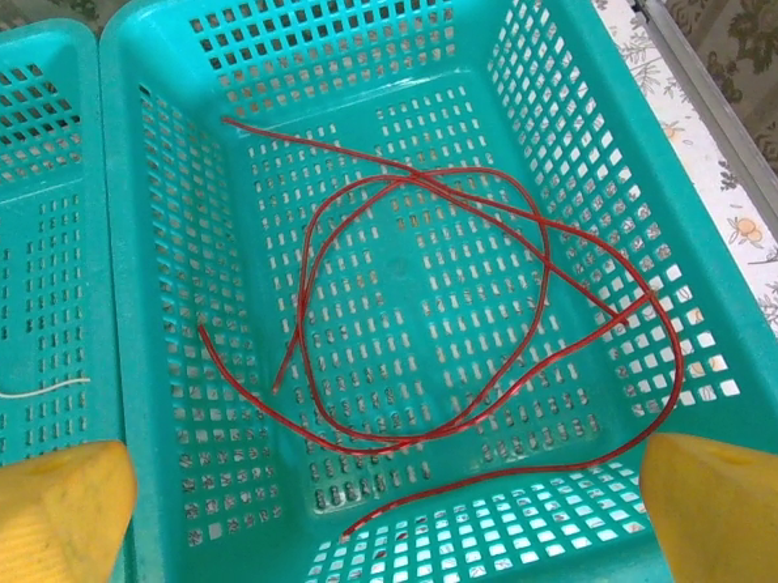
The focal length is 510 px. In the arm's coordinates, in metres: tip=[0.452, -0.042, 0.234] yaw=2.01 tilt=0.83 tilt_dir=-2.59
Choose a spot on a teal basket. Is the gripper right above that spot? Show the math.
Teal basket: pixel (428, 60)
Going straight down, the gripper lands at: (431, 471)
Gap right in the picture ≈ 0.014 m
Gap up in the picture ≈ 0.276 m
Picture right, in the arm's axes = (cos(yaw), sin(yaw)) = (cos(2.01), sin(2.01)) = (-0.425, 0.905)
Picture up, in the arm's axes = (-sin(yaw), cos(yaw)) = (-0.905, -0.425)
Move = gap right × picture right + gap up × picture up = 0.014 × (-0.425, 0.905) + 0.276 × (-0.905, -0.425) = (-0.256, -0.105) m
Target = tip + move = (0.452, -0.042) + (-0.256, -0.105) = (0.196, -0.147) m
Length of the move = √((-0.256)² + (-0.105)²) = 0.277 m
Lined up (within 0.02 m)? 0.277 ≥ 0.02, so no
